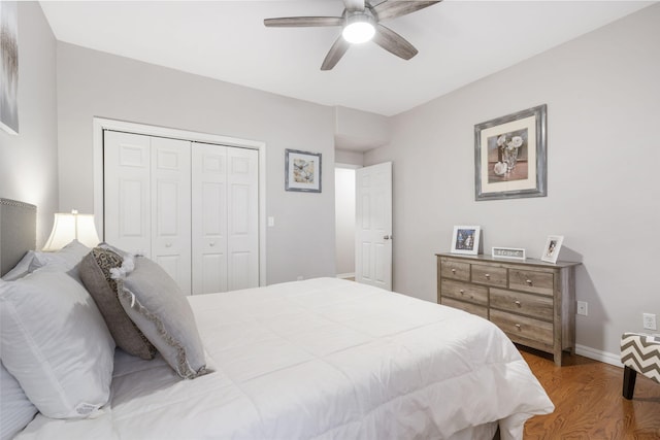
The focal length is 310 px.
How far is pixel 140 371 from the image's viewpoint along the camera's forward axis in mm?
1050

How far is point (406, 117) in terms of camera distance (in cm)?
434

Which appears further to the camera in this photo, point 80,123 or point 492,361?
point 80,123

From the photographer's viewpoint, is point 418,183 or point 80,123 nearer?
point 80,123

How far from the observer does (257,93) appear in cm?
364

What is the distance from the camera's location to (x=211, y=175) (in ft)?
11.3

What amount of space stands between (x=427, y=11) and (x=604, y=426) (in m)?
2.84

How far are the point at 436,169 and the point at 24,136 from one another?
12.4ft

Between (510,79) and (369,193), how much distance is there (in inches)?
93.4

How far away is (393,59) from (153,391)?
3086mm

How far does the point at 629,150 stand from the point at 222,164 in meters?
3.67

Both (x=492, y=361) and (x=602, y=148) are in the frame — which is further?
(x=602, y=148)

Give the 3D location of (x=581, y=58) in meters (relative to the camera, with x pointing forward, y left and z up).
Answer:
(2.63, -2.12, 1.37)

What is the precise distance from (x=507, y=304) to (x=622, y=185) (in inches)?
50.0

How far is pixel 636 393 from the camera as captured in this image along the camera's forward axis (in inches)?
80.6

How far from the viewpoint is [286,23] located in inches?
79.6

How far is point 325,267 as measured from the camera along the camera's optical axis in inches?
163

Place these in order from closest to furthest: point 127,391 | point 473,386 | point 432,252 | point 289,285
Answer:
point 127,391, point 473,386, point 289,285, point 432,252

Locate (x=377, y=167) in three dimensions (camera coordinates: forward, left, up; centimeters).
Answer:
(473, -73, 80)

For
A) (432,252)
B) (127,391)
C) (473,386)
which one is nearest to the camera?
(127,391)

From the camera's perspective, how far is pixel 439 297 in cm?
337

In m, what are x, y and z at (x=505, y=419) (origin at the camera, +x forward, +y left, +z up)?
(1.46, -0.82, -0.94)

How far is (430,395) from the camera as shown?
1.16 m
